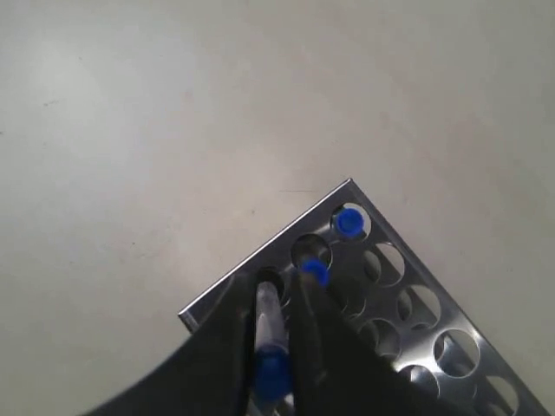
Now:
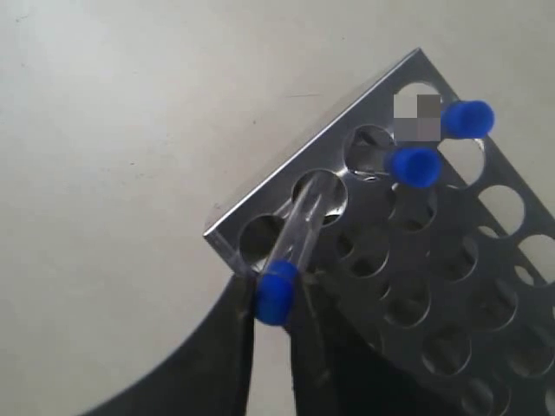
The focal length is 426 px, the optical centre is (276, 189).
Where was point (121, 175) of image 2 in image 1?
[122, 254]
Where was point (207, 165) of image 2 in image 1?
[205, 250]
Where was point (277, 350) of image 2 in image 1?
out of view
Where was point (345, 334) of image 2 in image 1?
on the gripper
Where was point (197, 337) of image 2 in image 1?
on the gripper
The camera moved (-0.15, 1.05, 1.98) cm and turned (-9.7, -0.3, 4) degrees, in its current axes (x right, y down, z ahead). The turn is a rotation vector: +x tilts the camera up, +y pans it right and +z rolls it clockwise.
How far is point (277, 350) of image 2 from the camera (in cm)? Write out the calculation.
Same point in image 1: out of view, so can't triangulate
Depth ~ 27.2 cm
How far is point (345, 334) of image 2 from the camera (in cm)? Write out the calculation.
Same point in image 1: it moves with the camera, so can't triangulate
Depth ~ 8.5 cm
